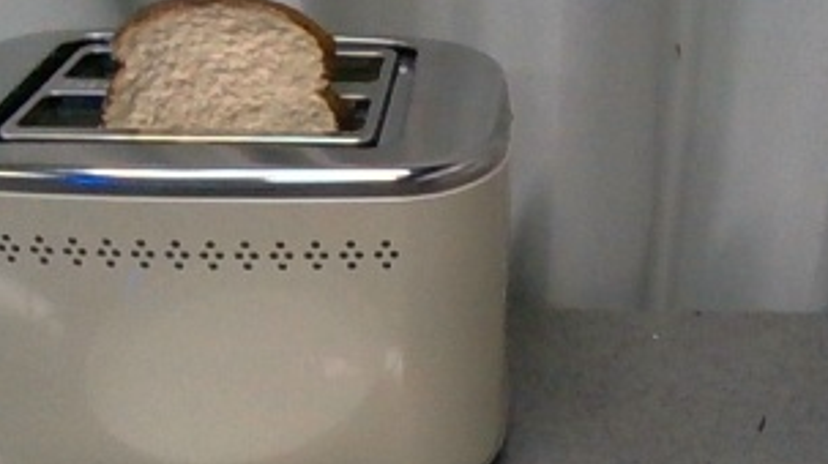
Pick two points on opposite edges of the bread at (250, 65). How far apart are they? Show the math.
Physical size: about 9.0 cm
Edges: (116, 65), (332, 65)
Size in pixels = 332 - 116 = 216 px
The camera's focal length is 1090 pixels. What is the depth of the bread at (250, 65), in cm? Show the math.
Depth = focal length * physical size / size in pixels = 1090 * 9.0 / 216 = 45.4 cm
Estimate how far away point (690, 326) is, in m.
0.653
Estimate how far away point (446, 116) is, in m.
0.451
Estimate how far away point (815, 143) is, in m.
0.612
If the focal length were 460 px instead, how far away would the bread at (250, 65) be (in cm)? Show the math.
Depth = focal length * physical size / size in pixels = 460 * 9.0 / 216 = 19.2 cm
